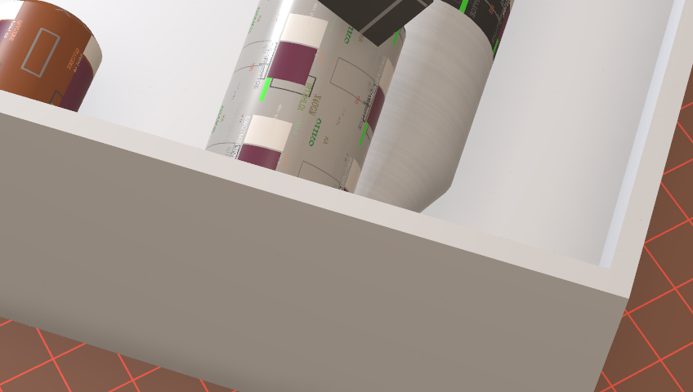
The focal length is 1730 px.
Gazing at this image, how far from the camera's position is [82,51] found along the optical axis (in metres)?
0.934

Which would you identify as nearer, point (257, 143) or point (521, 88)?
point (257, 143)

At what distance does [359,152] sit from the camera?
32.26 inches

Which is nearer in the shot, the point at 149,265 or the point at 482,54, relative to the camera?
the point at 149,265

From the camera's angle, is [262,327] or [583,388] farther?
[262,327]

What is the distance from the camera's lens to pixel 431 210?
946 mm

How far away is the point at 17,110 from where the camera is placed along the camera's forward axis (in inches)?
28.20

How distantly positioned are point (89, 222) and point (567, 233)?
0.940 feet

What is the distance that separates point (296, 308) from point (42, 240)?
0.412 ft

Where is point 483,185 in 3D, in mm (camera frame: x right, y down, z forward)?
(75, -6, 955)

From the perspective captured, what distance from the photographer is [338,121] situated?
2.648 ft

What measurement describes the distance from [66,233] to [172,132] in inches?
7.11

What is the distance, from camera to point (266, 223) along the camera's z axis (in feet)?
2.376

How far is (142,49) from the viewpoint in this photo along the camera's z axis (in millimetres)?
994

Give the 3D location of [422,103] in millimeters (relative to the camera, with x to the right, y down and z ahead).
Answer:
(39, -47, 882)

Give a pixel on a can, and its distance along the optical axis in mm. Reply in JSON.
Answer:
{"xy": [305, 94], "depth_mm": 804}

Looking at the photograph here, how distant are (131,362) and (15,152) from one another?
193 mm

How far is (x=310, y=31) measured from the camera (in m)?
0.814
